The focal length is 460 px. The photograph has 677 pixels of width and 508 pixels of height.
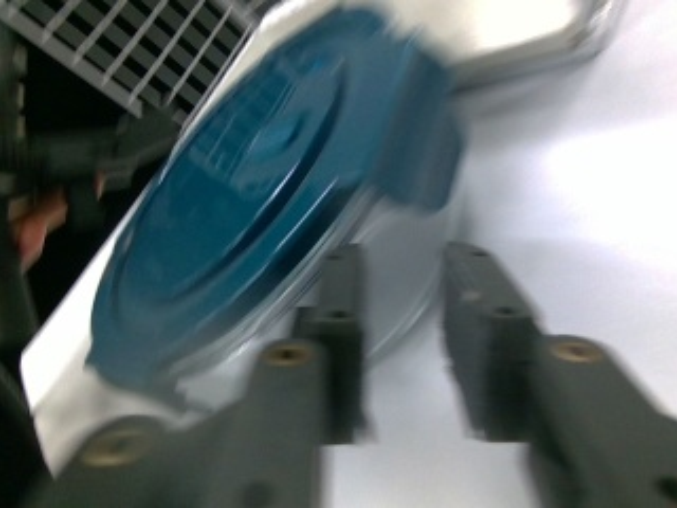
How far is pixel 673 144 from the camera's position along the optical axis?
123 mm

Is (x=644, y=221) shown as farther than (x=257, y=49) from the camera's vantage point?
No

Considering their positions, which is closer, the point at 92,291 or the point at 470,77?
the point at 470,77

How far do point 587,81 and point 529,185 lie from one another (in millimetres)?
45

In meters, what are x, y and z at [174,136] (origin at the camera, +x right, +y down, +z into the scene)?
(-0.090, -0.065, 0.258)

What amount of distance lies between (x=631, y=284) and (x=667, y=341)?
0.057 ft

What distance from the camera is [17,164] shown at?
0.822 feet

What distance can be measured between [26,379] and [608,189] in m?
0.515

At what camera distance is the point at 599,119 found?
0.479 feet

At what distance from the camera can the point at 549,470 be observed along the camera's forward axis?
63 millimetres

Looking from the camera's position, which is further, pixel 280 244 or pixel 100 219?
pixel 100 219

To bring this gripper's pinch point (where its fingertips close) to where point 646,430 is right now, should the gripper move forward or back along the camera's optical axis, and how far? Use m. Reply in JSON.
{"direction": "back", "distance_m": 0.062}

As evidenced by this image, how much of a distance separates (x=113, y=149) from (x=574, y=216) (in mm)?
250

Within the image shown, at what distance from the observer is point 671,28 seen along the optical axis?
143 mm

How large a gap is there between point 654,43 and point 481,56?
0.201ft

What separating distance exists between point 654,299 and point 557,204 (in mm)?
44

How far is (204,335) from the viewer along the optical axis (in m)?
0.131

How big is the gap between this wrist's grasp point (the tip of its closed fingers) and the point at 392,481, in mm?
64

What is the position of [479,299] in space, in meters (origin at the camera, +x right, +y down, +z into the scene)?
(0.024, 0.008, 0.076)

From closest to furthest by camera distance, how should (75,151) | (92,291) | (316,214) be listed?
1. (316,214)
2. (75,151)
3. (92,291)

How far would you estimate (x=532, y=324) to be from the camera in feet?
0.230

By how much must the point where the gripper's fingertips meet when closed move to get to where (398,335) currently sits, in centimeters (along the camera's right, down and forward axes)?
(0.6, 2.2, 4.5)

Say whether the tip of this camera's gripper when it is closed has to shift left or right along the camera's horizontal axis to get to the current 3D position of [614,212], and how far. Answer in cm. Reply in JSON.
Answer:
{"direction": "right", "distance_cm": 6.4}

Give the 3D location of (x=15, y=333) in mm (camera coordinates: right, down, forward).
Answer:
(-153, 38, 226)

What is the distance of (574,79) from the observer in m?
0.163

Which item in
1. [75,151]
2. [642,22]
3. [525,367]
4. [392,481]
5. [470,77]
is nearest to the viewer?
[525,367]

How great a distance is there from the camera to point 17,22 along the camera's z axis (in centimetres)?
40.9
